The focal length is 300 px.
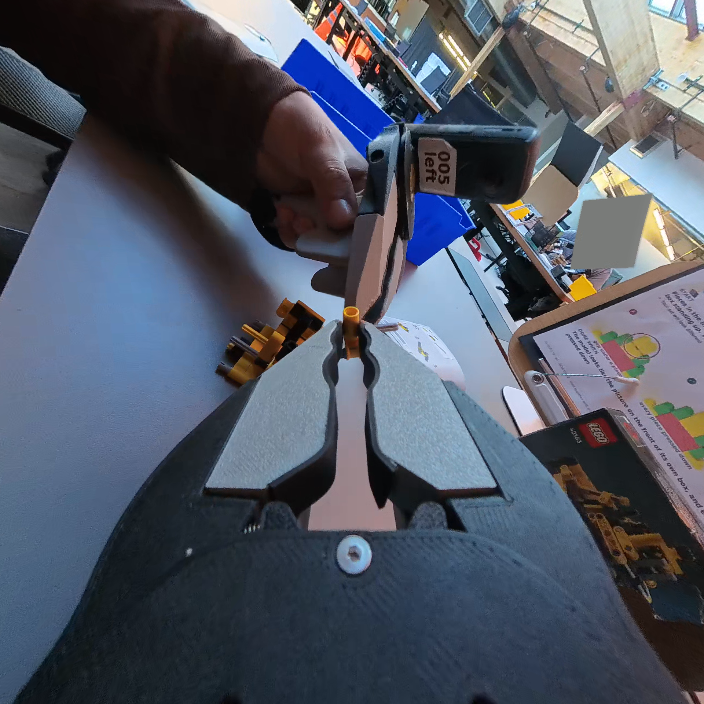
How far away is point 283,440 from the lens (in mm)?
75

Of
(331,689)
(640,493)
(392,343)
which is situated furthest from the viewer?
(640,493)

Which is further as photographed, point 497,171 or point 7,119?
point 7,119

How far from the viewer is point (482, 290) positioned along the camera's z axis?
2.178 ft

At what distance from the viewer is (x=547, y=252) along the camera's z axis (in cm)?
200.5

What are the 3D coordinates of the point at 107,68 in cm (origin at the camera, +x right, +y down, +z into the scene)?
(-16.6, -19.3, 20.1)

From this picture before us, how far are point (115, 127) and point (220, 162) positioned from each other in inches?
4.49

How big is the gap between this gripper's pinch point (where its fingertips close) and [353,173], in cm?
12.6

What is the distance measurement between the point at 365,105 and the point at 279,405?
56.0 centimetres

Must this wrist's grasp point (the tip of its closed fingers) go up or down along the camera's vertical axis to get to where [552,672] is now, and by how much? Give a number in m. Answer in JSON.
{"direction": "down", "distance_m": 0.056}

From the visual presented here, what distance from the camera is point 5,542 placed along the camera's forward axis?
10.7 cm

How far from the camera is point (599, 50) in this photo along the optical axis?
487.2 cm

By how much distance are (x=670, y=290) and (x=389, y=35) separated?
6.144m

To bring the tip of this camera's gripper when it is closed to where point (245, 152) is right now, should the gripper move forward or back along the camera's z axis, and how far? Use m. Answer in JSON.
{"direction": "forward", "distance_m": 0.055}

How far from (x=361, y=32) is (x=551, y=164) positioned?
12.998ft

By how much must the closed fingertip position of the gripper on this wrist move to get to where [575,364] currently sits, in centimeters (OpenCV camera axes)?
(25.8, 2.9, 18.7)

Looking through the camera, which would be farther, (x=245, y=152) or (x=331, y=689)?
(x=245, y=152)

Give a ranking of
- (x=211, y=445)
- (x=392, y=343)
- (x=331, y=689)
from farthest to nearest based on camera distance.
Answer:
(x=392, y=343)
(x=211, y=445)
(x=331, y=689)

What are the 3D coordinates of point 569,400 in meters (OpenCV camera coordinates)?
(0.244, 0.055, 0.331)

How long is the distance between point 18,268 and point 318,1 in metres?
6.047

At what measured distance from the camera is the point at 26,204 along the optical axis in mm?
907

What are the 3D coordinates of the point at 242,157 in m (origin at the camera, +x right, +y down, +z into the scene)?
(-0.078, -0.138, 0.211)

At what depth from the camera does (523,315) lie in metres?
2.283

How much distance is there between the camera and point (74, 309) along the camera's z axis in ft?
0.523

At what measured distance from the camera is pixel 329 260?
173 mm

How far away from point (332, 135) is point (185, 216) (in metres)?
0.136
